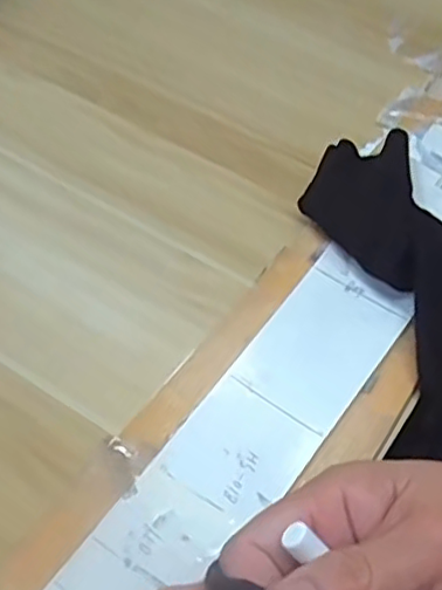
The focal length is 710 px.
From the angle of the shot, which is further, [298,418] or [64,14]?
[64,14]

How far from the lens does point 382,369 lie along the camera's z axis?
0.426m

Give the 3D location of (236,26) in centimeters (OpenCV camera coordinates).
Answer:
(1.6, -22.2, 62.3)

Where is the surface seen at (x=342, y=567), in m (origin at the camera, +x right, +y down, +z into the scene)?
(0.036, 0.082, 0.203)

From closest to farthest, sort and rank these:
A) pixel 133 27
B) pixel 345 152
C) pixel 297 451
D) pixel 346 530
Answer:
pixel 346 530, pixel 297 451, pixel 345 152, pixel 133 27

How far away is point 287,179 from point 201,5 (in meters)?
0.205

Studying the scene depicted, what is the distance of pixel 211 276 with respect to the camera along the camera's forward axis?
492 millimetres

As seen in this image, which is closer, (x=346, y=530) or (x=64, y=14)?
(x=346, y=530)

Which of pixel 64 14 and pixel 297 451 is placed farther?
pixel 64 14

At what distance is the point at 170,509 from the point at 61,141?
12.06 inches

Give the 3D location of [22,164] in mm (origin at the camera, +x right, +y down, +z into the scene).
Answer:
(-144, -94, 564)

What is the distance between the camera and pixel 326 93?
0.567 metres

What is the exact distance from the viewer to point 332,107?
1.827ft

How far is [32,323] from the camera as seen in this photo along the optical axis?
19.21 inches

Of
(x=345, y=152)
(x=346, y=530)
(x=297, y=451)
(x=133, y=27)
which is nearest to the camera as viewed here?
(x=346, y=530)

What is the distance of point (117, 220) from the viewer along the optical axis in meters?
0.528

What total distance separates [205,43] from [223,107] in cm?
7.2

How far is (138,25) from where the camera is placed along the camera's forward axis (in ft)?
2.079

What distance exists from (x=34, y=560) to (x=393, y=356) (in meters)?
0.240

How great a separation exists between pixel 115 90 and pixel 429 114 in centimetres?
24.8

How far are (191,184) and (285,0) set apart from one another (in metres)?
0.209

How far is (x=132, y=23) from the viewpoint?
0.635m

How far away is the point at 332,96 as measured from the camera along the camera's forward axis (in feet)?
1.847
